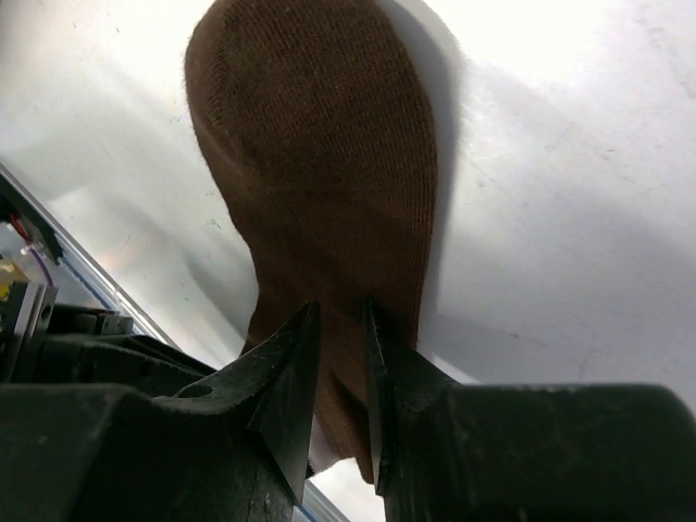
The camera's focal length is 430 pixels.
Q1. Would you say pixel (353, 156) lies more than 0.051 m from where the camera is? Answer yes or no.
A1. yes

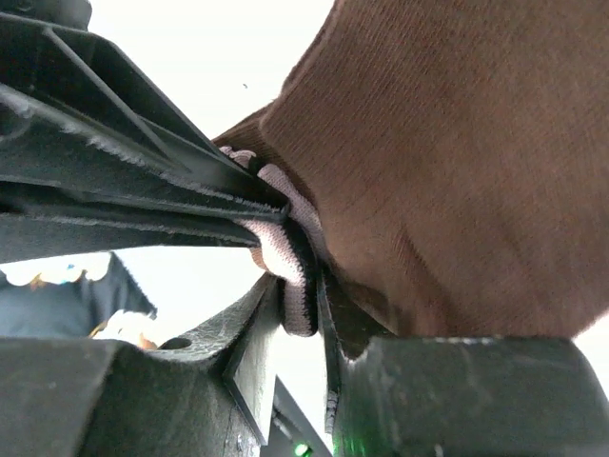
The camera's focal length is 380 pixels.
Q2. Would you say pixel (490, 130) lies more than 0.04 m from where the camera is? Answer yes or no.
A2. yes

